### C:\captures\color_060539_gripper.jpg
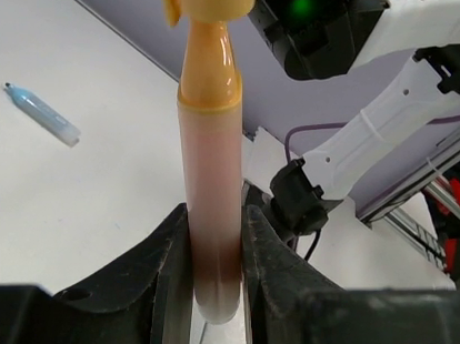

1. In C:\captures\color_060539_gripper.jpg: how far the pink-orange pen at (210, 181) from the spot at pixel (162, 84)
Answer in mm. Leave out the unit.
678
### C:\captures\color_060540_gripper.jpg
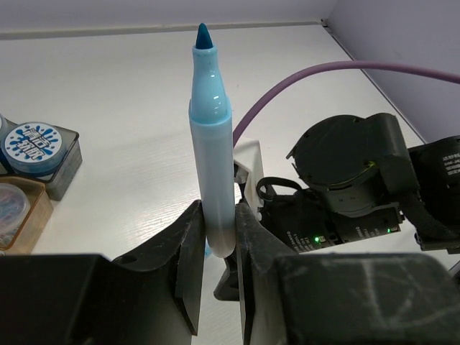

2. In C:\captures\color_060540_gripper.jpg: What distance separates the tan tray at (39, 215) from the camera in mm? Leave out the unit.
331
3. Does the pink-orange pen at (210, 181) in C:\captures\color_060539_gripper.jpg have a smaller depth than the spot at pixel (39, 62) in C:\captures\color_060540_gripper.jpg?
yep
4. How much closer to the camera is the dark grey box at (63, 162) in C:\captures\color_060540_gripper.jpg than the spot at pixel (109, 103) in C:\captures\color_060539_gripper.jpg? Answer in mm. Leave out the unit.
280
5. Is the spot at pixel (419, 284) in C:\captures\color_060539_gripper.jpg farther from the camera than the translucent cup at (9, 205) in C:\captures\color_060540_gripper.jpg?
yep
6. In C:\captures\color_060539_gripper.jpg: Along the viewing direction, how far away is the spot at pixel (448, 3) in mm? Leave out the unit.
313
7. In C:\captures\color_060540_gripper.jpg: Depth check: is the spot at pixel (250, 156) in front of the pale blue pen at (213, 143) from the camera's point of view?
nope
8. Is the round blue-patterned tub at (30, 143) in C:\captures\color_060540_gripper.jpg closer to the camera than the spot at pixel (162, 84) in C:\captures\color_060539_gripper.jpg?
yep
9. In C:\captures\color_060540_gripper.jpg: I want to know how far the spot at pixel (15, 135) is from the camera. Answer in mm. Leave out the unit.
330
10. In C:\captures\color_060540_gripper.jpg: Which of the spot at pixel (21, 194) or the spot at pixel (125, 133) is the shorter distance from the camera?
spot at pixel (21, 194)
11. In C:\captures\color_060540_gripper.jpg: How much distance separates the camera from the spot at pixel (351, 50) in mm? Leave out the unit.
856
